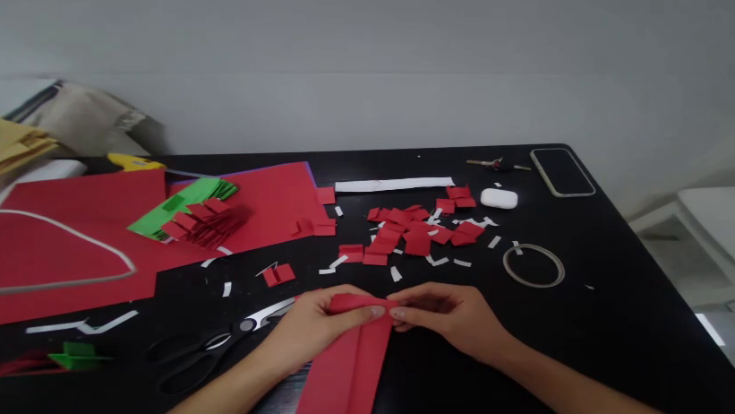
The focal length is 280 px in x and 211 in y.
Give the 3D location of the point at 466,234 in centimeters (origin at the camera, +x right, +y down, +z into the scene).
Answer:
(15.2, 5.5, 42.2)

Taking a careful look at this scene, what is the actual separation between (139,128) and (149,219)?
43.2 cm

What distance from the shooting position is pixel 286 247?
16.79 inches

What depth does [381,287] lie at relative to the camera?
0.37m

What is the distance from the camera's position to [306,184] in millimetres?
517

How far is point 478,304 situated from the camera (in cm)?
27.4

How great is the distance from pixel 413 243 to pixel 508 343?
0.21 meters

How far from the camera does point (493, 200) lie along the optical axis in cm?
45.9

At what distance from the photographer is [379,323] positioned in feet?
0.93

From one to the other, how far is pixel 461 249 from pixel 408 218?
0.10 m

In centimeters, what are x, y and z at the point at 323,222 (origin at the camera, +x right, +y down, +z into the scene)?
(-6.7, 3.4, 45.2)

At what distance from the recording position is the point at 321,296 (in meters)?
0.30

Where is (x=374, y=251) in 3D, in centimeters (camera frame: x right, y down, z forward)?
(1.1, 8.6, 40.8)

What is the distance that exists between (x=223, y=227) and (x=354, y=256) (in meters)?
0.20

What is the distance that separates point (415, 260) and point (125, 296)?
392 millimetres

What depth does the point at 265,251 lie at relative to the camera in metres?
0.42

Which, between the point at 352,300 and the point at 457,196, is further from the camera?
the point at 457,196

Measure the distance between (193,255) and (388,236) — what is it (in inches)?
11.20

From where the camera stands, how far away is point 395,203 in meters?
0.48
